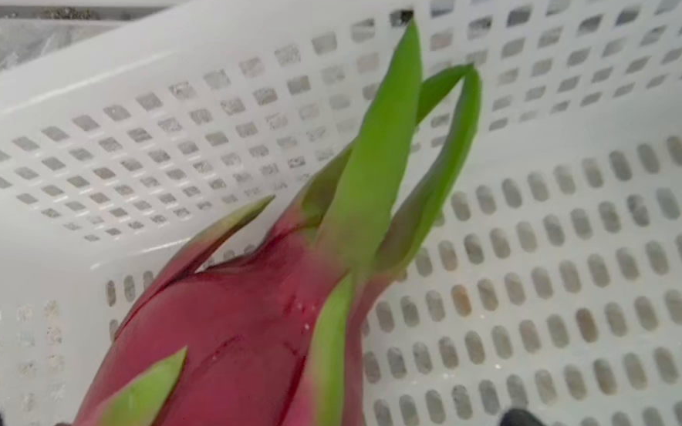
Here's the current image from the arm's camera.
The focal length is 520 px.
measured depth of the point at [230, 231] = 166 mm
depth at the basket at [670, 321] = 206 mm
